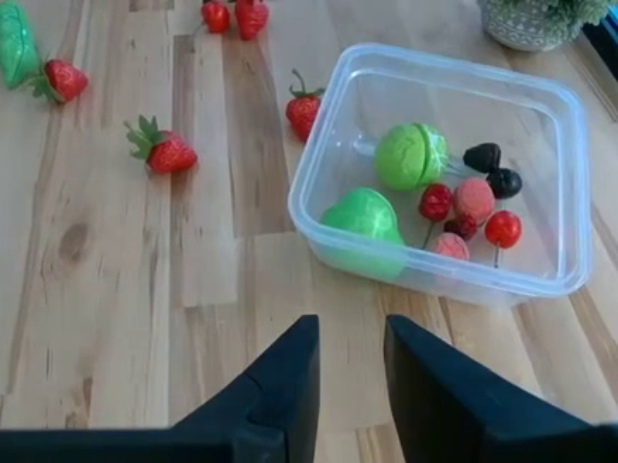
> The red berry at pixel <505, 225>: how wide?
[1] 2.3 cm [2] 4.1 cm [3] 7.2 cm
1
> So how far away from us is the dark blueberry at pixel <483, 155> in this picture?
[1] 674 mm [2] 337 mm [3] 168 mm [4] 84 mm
2
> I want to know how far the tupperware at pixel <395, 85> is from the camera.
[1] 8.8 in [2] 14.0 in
2
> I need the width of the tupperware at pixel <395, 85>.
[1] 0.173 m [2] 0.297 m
1
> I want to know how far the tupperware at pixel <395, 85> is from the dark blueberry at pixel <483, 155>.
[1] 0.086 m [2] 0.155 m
1
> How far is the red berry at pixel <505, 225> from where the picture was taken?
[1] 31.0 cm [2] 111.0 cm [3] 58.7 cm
1
